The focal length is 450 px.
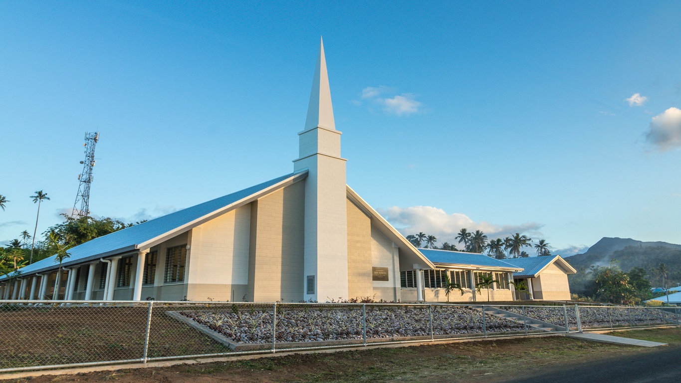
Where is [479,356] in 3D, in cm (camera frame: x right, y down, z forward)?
(391, 464, 1264)

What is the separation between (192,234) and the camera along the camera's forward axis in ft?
61.8

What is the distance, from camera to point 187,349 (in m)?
9.96

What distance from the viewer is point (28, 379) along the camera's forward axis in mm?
7207

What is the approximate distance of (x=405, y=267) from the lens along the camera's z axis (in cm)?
2792

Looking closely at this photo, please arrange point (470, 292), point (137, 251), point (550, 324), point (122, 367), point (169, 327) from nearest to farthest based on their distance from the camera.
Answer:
point (122, 367)
point (169, 327)
point (137, 251)
point (550, 324)
point (470, 292)

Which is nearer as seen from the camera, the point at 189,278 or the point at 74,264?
the point at 189,278

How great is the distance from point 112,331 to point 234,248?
9012 mm

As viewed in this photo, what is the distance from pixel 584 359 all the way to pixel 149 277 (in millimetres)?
18309

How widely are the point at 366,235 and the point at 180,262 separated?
9.69 m

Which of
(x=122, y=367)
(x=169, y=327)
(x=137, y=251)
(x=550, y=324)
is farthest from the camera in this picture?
(x=550, y=324)

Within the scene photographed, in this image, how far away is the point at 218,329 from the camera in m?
11.9

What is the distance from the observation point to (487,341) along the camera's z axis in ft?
49.5

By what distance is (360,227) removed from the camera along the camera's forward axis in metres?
24.2

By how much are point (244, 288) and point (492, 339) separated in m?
10.5

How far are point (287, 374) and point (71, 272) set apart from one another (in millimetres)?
20875

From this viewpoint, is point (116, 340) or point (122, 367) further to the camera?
point (116, 340)

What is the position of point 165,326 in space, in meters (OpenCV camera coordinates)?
(-4.71, 3.64, 12.11)

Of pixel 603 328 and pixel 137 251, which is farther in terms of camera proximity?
pixel 603 328

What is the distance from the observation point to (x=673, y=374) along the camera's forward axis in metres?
9.82

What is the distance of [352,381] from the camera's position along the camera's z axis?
351 inches

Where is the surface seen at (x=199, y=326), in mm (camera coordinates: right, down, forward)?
(-3763, 3597, 11961)

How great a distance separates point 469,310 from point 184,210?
1719 cm
